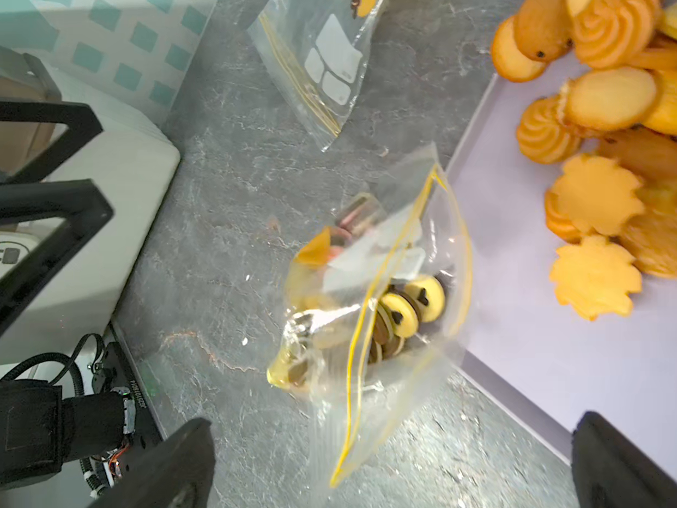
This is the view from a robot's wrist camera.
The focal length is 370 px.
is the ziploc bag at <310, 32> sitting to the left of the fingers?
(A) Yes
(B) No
A
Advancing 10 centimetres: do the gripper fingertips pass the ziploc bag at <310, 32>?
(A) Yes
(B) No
B
